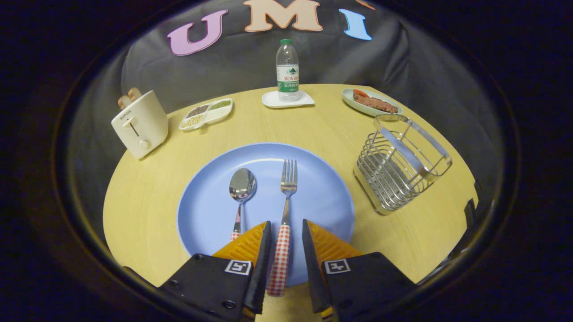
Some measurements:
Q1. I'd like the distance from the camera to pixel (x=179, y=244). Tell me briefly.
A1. 0.127 m from the camera.

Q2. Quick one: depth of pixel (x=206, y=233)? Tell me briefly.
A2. Close to 0.139 m.

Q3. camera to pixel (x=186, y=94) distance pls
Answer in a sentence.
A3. The depth is 0.490 m.

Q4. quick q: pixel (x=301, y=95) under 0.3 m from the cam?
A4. no

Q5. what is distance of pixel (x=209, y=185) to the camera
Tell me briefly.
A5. 0.187 m, roughly.

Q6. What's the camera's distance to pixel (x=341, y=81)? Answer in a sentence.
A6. I'd estimate 0.619 m.

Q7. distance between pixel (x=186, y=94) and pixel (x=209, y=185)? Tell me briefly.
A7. Close to 0.650 m.

